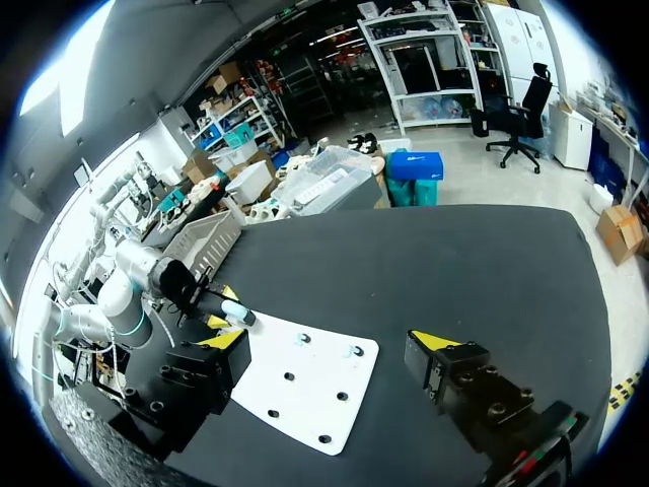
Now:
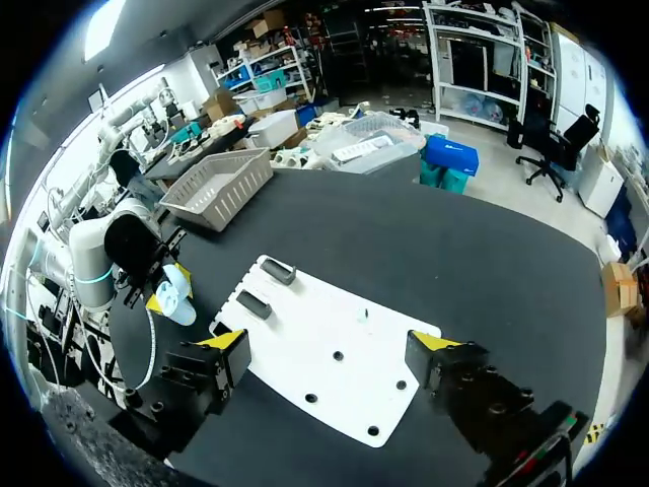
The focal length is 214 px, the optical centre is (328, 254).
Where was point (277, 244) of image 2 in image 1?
[245, 293]
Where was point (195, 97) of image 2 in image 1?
[174, 162]
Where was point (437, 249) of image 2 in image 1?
[373, 268]
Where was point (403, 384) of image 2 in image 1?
[345, 395]
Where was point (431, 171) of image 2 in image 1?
[401, 188]
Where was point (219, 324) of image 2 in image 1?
hidden
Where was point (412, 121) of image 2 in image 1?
[369, 145]
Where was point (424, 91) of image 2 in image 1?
[387, 108]
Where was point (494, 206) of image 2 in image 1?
[434, 208]
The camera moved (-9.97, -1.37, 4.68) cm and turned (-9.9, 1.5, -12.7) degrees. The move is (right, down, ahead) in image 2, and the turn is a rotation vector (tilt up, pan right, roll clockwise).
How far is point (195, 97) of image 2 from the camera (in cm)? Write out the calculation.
Match in image 1: (174, 162)
Lens distortion: too large to triangulate
Estimated depth ≈ 297.6 cm
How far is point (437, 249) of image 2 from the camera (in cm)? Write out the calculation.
Match in image 1: (373, 268)
Lens distortion: too large to triangulate
Estimated depth ≈ 29.2 cm
